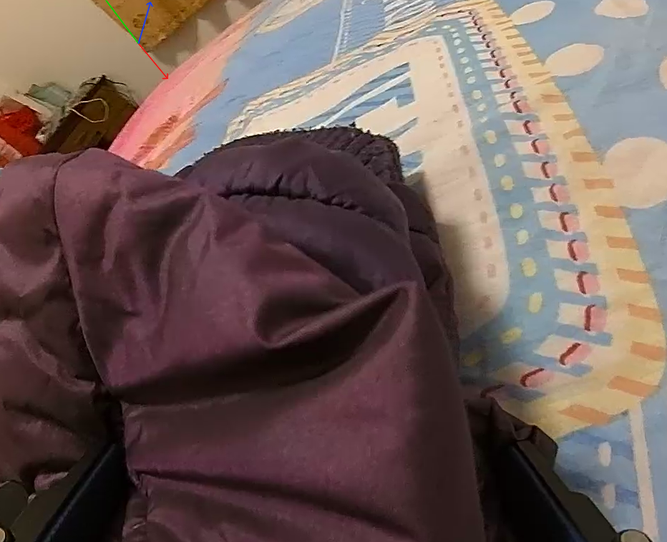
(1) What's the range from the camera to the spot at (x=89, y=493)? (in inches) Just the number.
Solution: 2.9
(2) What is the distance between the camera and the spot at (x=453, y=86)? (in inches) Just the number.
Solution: 7.2
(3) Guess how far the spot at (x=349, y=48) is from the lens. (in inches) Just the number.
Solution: 11.6
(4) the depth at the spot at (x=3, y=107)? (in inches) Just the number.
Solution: 54.4
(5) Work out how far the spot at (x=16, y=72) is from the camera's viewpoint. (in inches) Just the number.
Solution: 60.5
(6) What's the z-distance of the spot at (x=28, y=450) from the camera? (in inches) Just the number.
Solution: 3.4
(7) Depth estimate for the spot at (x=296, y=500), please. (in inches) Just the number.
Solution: 2.5
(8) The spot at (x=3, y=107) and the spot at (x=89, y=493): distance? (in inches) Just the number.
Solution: 80.3
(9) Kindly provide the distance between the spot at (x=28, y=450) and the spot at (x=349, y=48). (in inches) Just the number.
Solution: 12.3
